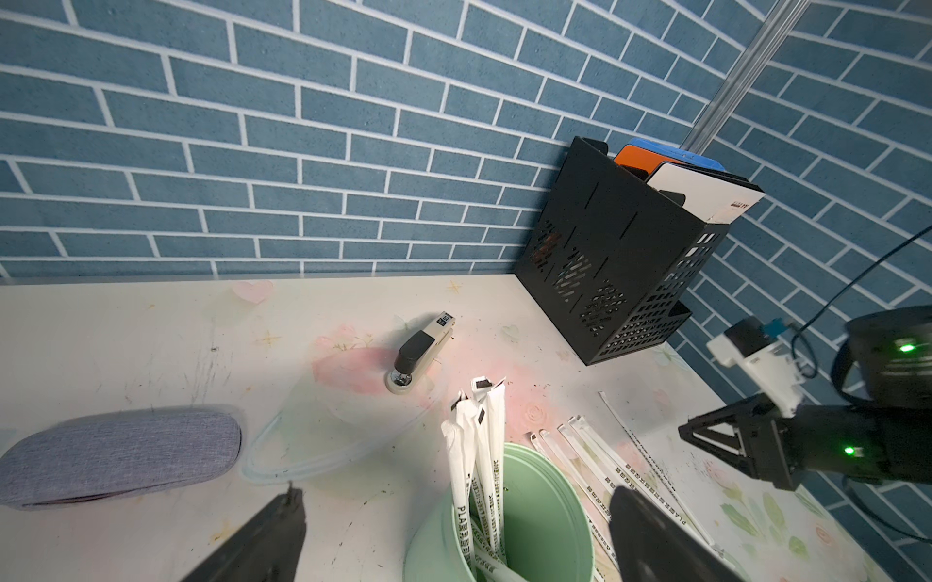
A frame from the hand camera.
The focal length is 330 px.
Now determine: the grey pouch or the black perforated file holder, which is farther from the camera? The black perforated file holder is further.
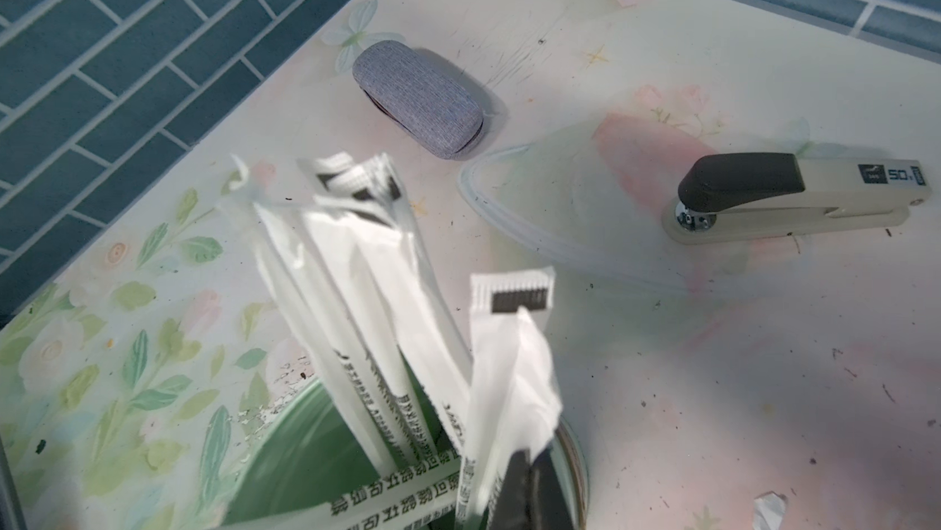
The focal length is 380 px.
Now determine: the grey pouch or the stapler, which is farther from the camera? The grey pouch is further.
